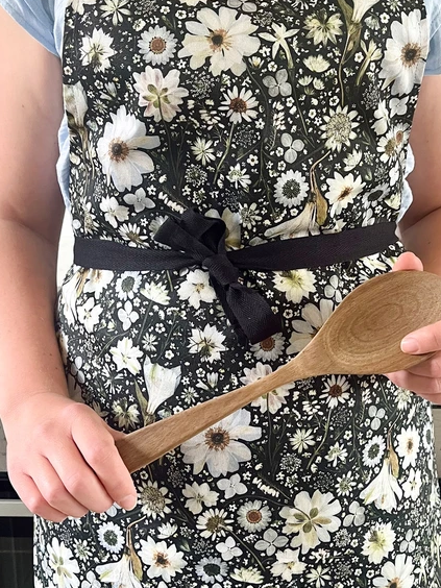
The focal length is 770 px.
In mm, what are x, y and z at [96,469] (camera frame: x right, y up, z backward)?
(-79, -112, -495)

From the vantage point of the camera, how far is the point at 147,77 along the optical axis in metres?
0.58

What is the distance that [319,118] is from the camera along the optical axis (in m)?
0.59

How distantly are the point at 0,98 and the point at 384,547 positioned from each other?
1.59 feet

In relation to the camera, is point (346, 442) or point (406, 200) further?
point (406, 200)

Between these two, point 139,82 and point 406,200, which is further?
point 406,200

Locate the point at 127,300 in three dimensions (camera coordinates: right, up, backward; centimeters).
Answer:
(-7, -1, -61)

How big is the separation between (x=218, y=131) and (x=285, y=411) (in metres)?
0.22

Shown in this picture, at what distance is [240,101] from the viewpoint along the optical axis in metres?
0.58

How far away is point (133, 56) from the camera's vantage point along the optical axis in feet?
1.91

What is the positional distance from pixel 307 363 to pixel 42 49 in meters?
0.34

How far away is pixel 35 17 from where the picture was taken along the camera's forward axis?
63cm

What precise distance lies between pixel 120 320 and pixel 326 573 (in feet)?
0.83

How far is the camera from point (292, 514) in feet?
1.93

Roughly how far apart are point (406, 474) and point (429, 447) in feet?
0.19

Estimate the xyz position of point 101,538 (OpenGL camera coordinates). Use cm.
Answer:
(-9, -19, -61)

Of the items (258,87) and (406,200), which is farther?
(406,200)

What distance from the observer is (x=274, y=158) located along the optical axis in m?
0.58

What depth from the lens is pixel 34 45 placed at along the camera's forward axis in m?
0.64

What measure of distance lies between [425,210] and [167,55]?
32 cm

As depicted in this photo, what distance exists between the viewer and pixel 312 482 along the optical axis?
59cm
